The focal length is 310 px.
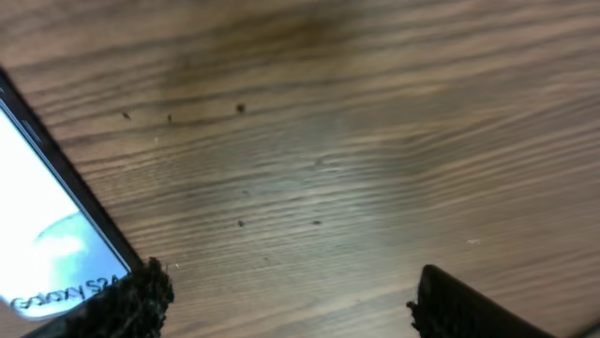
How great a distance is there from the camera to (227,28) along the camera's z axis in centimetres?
11.0

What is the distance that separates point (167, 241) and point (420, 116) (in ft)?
0.440

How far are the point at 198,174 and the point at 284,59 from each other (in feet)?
0.206

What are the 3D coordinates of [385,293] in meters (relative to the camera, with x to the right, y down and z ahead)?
(0.052, 0.074, 0.178)

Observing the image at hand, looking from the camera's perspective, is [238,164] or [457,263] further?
[457,263]

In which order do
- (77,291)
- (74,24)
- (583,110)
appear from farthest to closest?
(77,291) → (583,110) → (74,24)

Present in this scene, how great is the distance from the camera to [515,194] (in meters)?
0.150

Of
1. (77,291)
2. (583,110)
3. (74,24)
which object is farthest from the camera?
(77,291)

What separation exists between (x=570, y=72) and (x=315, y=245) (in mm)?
134

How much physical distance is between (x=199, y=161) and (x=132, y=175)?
3.1 cm

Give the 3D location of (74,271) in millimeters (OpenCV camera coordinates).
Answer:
(-109, 51, 148)

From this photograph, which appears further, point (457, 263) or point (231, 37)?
point (457, 263)

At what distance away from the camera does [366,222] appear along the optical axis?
15.3cm

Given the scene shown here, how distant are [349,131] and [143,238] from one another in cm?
11.3

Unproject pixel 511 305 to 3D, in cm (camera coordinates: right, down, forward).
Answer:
(13.4, 8.6, 18.8)

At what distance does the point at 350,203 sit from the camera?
0.147 meters

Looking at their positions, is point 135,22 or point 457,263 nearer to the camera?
point 135,22

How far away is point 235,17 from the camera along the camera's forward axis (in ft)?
0.356

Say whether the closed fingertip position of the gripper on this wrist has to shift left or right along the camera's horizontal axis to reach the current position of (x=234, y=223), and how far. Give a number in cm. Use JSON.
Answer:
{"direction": "left", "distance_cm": 3.1}

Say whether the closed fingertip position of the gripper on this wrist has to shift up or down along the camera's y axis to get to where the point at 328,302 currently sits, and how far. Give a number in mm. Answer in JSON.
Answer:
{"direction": "down", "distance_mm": 45}

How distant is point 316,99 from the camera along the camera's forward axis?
0.406ft

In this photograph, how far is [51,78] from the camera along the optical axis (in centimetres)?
11.5

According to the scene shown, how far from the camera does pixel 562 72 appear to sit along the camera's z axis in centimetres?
12.3

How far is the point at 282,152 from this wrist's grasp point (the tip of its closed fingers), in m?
0.057

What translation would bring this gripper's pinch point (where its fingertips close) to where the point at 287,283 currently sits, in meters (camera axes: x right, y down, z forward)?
(-0.005, 0.030, 0.075)

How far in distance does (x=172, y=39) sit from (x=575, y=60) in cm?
15.8

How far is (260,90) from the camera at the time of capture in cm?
12.1
